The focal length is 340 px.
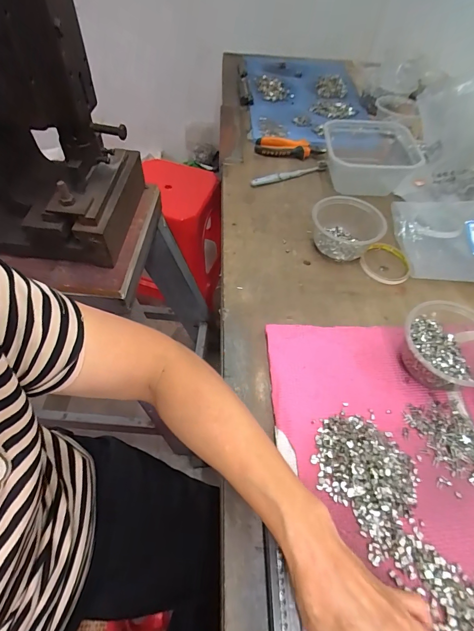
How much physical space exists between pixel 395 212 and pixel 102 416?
0.840 m

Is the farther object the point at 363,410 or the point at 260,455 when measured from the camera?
the point at 363,410

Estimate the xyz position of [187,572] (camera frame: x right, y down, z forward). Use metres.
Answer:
(-0.072, 0.375, 0.494)

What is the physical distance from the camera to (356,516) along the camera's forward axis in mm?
336

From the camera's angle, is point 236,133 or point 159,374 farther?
point 236,133

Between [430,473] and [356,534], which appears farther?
[430,473]

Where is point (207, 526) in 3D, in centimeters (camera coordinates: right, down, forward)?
(-4.5, 32.2, 51.7)

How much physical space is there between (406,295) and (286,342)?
222 millimetres

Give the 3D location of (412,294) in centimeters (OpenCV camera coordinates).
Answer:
(27.2, -3.3, 52.7)

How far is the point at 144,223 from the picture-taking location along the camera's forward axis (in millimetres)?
649

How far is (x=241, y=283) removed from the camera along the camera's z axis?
1.700 ft

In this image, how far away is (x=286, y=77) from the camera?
3.110 ft

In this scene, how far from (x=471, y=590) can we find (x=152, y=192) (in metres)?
0.736

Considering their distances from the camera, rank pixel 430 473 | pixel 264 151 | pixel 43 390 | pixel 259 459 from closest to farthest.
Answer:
pixel 43 390
pixel 259 459
pixel 430 473
pixel 264 151

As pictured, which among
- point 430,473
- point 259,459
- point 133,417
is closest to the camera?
point 259,459

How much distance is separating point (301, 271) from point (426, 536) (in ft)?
1.204

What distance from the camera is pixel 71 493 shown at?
0.398 meters

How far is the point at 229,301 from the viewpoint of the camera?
49.8cm

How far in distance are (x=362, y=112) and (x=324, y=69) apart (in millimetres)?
190

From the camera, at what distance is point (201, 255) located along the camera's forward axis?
45.59 inches

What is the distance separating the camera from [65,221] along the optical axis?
0.504 metres

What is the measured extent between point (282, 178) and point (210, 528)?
0.630 metres

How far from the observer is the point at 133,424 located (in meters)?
0.905
